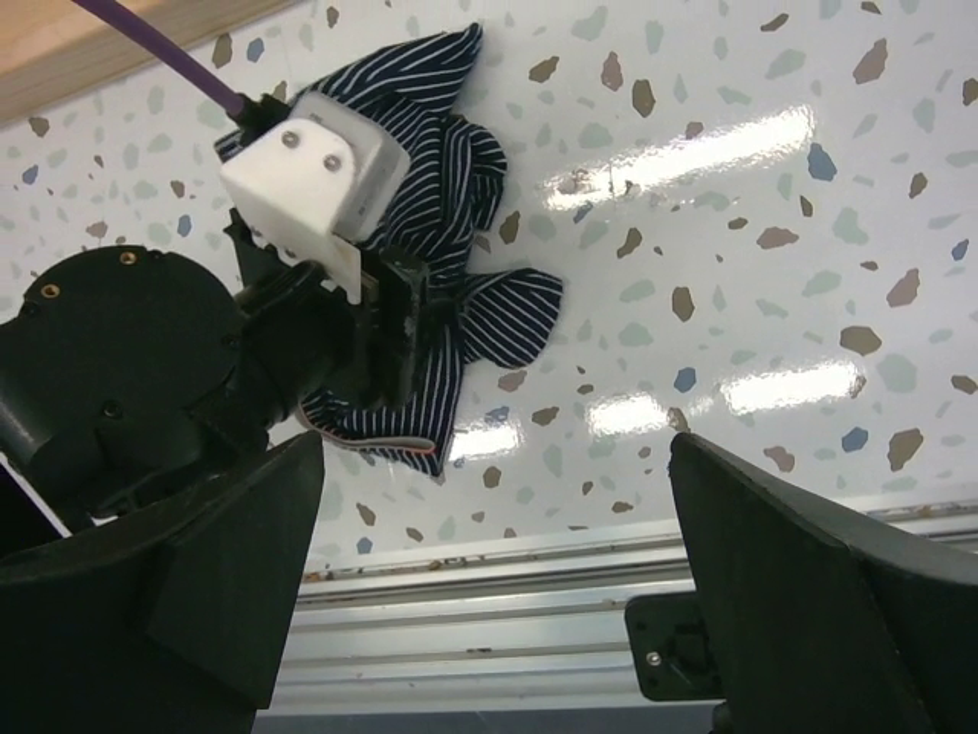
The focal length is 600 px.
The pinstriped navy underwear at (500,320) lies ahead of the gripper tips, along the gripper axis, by 6.9 inches.
